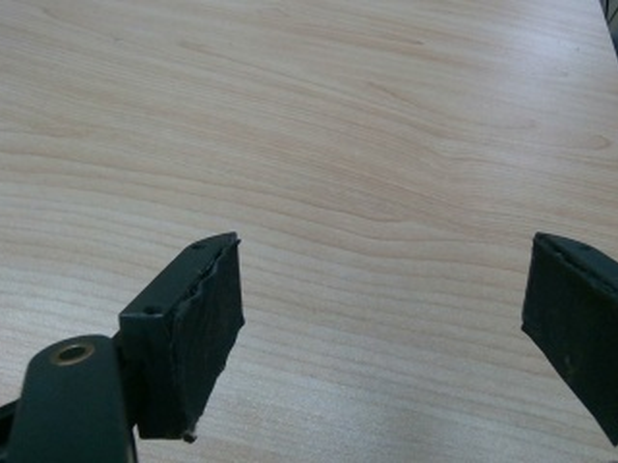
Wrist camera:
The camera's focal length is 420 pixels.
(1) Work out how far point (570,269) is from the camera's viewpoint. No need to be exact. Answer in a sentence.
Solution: I'd estimate 8 cm.
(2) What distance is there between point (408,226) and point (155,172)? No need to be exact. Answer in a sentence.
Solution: My estimate is 12 cm.
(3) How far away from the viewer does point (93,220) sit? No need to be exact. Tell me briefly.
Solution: 18 cm.
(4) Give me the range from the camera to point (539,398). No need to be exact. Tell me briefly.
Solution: 14 cm.
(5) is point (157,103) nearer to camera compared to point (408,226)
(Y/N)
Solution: N
